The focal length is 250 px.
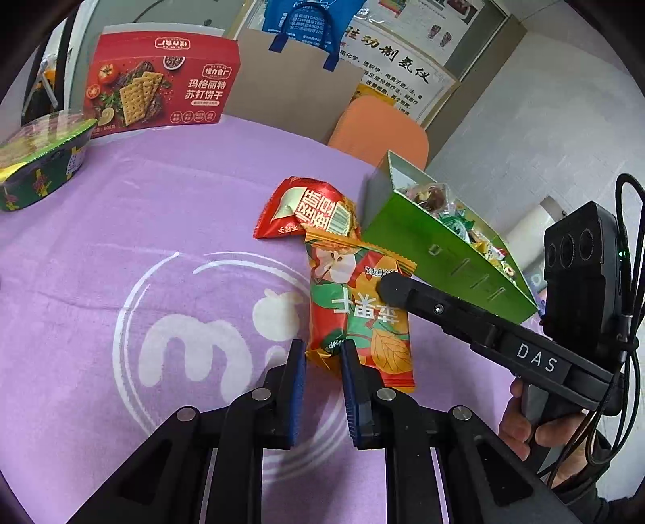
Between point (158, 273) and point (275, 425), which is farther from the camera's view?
point (158, 273)

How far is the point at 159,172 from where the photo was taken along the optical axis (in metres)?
0.18

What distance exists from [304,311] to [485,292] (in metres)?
0.23

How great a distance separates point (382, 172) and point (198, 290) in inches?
10.52

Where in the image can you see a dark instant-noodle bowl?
[40,165]

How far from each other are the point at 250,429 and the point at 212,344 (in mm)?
75

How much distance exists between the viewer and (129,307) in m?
0.11

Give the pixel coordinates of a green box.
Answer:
(440, 250)

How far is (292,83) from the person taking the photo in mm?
560

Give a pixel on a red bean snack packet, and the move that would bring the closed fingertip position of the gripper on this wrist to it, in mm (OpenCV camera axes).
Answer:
[306,210], offset (-13, -91, 55)

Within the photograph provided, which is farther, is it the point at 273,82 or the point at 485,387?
the point at 273,82

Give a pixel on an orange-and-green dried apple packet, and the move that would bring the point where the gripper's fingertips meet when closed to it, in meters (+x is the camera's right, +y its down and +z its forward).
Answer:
(357, 306), offset (0.018, -0.022, 0.001)

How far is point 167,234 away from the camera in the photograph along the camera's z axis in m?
0.15

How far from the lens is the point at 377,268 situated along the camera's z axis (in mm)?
143

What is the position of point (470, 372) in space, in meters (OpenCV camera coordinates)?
(0.146, 0.088, 0.206)

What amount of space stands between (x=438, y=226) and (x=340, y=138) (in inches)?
21.95

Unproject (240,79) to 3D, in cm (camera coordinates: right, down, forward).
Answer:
(-24.2, -59.7, 51.2)

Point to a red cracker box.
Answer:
(161, 85)

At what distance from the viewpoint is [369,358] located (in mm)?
122

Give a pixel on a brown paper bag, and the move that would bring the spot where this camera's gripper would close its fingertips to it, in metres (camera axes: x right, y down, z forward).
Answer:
[282, 85], offset (-0.122, -0.627, 0.429)

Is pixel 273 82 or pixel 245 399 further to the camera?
pixel 273 82

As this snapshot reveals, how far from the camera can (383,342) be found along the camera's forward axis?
0.13 m

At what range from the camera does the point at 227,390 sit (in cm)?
11.1
